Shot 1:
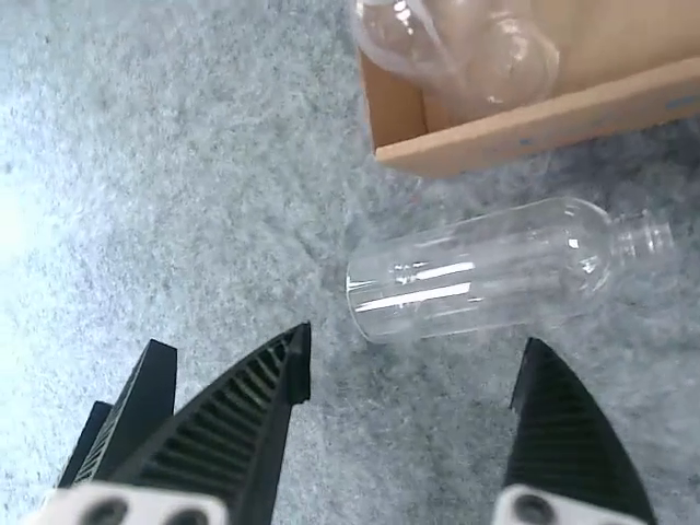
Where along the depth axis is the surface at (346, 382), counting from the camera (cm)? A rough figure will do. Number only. 26
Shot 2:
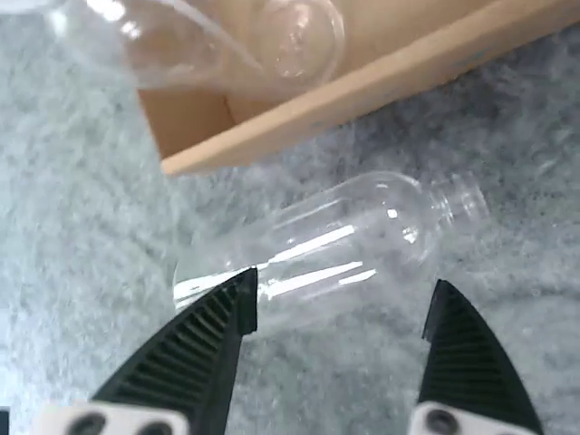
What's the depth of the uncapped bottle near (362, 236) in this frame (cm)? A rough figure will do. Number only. 18
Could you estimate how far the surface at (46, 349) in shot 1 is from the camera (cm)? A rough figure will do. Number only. 42
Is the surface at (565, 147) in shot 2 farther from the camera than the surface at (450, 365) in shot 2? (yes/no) yes
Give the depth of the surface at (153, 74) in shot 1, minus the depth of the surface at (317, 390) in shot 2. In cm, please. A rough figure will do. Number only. 13
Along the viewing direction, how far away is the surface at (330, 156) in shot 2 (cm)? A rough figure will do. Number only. 18
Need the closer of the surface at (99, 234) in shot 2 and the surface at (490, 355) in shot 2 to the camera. surface at (490, 355) in shot 2
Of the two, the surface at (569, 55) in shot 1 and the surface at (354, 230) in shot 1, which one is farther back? surface at (354, 230) in shot 1
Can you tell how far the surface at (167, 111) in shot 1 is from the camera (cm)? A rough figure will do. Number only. 33
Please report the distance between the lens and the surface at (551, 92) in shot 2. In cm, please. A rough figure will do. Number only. 14
